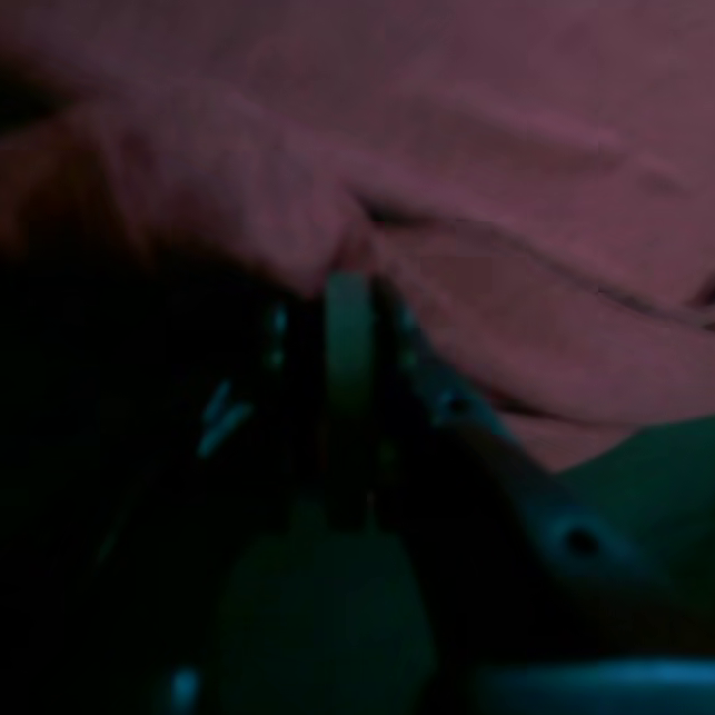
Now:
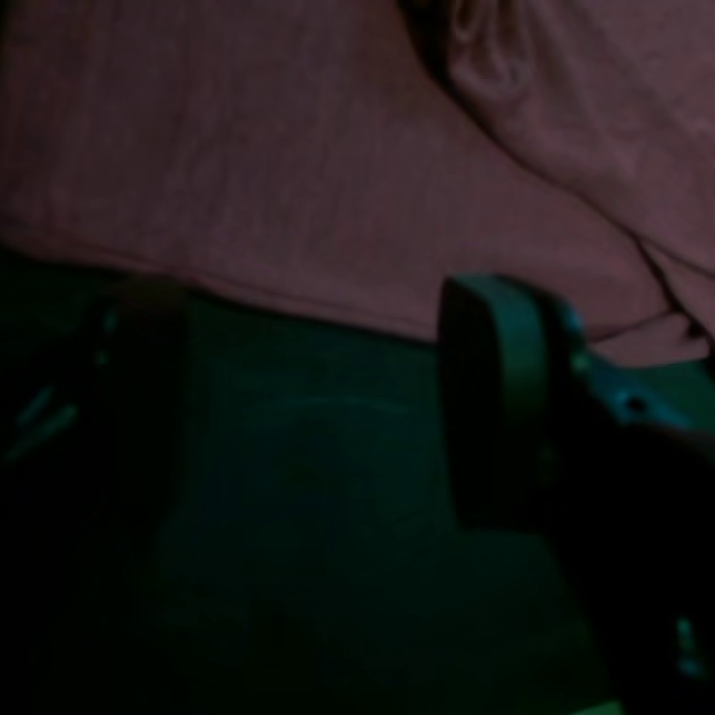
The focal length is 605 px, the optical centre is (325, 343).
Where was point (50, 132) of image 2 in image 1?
out of view
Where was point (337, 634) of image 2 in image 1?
[283, 597]
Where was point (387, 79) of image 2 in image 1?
out of view
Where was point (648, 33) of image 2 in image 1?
out of view
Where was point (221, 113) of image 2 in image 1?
out of view
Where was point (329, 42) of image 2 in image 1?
out of view
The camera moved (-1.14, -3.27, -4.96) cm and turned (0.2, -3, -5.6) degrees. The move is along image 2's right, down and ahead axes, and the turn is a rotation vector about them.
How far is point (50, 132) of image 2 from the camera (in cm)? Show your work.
In image 1: out of view, so can't triangulate
Depth by eye: about 13.6 cm
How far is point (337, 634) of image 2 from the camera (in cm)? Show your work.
In image 1: (283, 597)
Lens distortion: small
Without the rotation = (283, 597) rotated by (-0.2, 3, 5.6) degrees = (290, 595)
Shift in x = 290 - 337 = -47 px
Pixels from centre = 290 - 325 = -35 px
Depth = (focal length * move right - pixels from centre * move ahead) / shift = (605 * (-1.14) - (-35) * (-4.96)) / (-47) = (-689.7 - 173.6) / (-47) = -863.3 / (-47) = 18.4 cm
